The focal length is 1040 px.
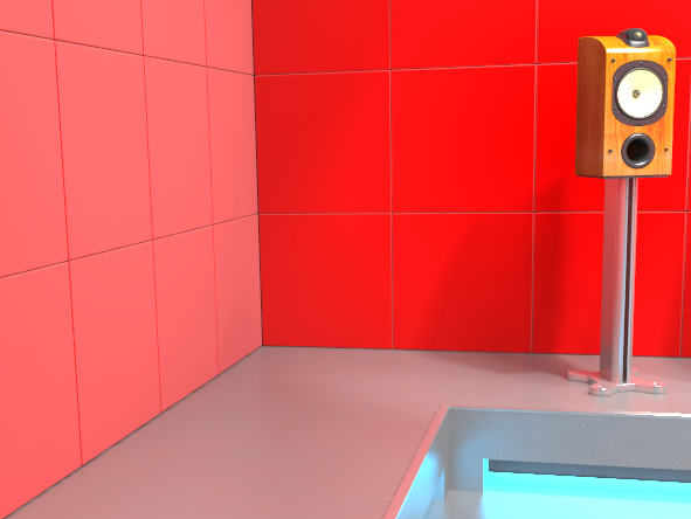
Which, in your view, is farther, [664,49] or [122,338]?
[664,49]

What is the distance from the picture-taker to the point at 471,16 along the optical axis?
142 inches

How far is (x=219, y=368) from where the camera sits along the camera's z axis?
11.3ft

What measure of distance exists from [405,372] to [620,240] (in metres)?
0.82

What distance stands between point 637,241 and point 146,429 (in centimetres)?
181

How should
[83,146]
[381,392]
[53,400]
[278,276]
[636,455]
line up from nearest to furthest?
1. [53,400]
2. [83,146]
3. [636,455]
4. [381,392]
5. [278,276]

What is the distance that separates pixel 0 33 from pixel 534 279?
213 centimetres

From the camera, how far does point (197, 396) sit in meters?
3.14

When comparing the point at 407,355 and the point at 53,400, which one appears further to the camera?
the point at 407,355

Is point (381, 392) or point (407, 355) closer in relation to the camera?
point (381, 392)

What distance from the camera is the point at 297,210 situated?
3.82 m

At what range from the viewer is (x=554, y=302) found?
3658 millimetres

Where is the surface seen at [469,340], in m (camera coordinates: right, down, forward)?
(0.45, 0.29, 3.74)

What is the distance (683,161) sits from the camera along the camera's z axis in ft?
11.5

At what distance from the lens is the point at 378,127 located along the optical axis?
3.72 m

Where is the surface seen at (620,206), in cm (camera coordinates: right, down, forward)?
(80, -15, 308)

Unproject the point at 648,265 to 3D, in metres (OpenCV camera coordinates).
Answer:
(1.03, 0.02, 3.58)

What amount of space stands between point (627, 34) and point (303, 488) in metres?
1.62

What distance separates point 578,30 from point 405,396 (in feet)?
4.55

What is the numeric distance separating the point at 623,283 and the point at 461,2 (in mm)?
1157

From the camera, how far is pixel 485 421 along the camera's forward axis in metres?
2.96

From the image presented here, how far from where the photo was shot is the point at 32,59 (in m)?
2.25

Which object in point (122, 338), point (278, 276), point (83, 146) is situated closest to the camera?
point (83, 146)
